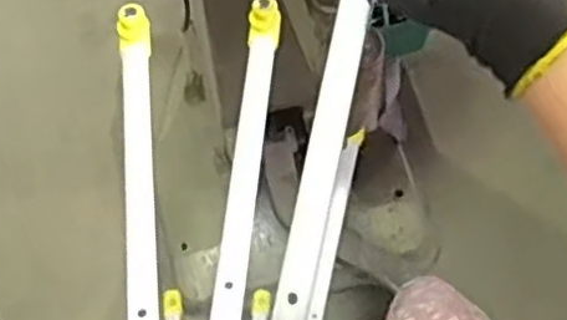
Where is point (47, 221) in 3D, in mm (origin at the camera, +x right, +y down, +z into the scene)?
(-475, 122, 1587)

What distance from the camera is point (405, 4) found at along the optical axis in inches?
15.60

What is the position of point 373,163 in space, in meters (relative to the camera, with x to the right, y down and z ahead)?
(0.152, 0.005, 1.386)

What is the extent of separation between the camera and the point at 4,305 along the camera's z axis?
1514mm

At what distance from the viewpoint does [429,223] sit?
146.4 centimetres

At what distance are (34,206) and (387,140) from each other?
717 mm

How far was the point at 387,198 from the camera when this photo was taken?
4.613ft

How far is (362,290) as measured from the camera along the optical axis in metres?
1.31

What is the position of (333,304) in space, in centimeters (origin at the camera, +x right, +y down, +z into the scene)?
(8.0, 23.3, 132.7)

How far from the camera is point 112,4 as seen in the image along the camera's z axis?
171.6cm

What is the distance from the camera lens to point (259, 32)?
0.54m

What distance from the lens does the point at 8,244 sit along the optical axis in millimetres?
1546

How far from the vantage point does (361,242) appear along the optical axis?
130.5 cm
